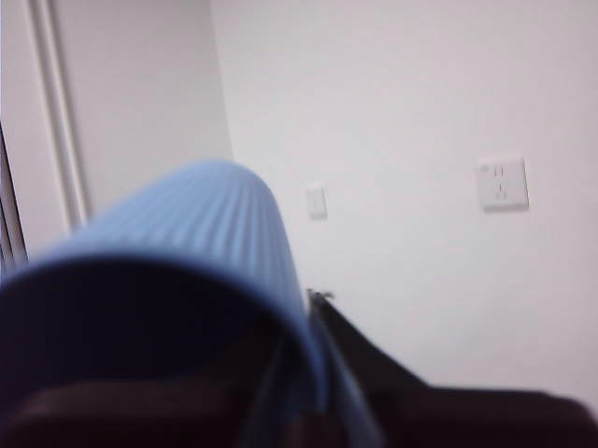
Q: Please compare the blue cup and the socket and say which is nearer to the camera.
A: the blue cup
B: the socket
A: A
Q: How wide should I open the fingers to get around the socket?
A: 8.3 centimeters
B: 5.2 centimeters
A: A
